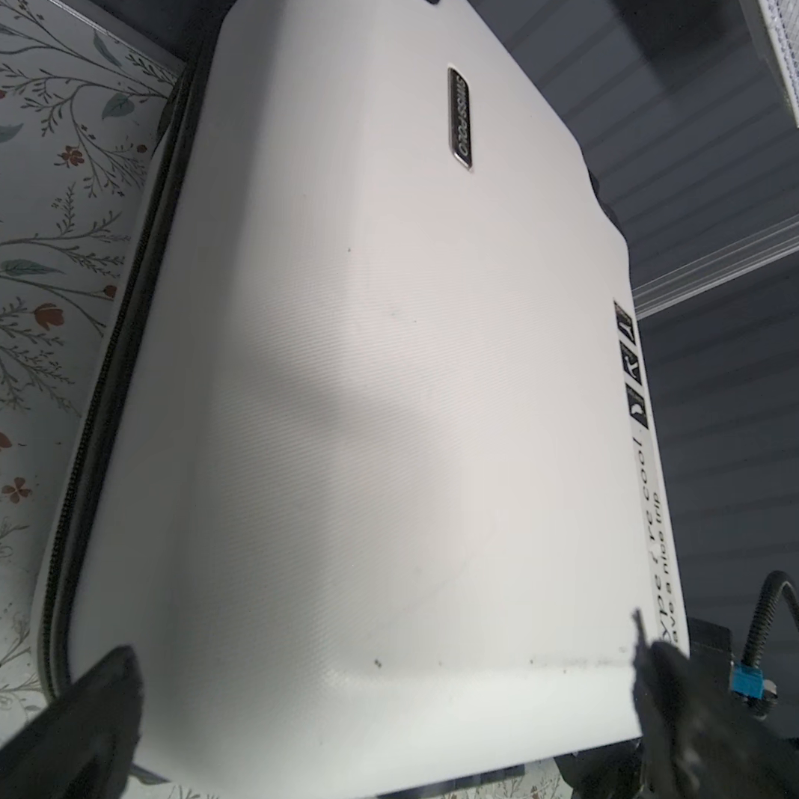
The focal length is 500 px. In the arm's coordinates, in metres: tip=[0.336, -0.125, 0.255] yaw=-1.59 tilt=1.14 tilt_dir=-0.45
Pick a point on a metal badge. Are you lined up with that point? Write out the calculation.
Metal badge: at (460, 123)
Spot straight below the gripper: (263, 679)
Offset right in the picture ≈ 0.055 m
Offset up in the picture ≈ 0.211 m
Picture right, in the arm's axes = (cos(yaw), sin(yaw)) = (cos(-1.59), sin(-1.59)) = (-0.019, -1.000)
Picture up, in the arm's axes = (-sin(yaw), cos(yaw)) = (1.000, -0.019)
Move = offset right · picture right + offset up · picture up = 0.055 · (-0.019, -1.000) + 0.211 · (1.000, -0.019) = (0.210, -0.059) m
Target = tip + move = (0.336, -0.125) + (0.210, -0.059) = (0.546, -0.184) m
Length of the move = √(0.210² + (-0.059)²) = 0.218 m
Lined up (within 0.02 m)? 0.218 ≥ 0.02, so no
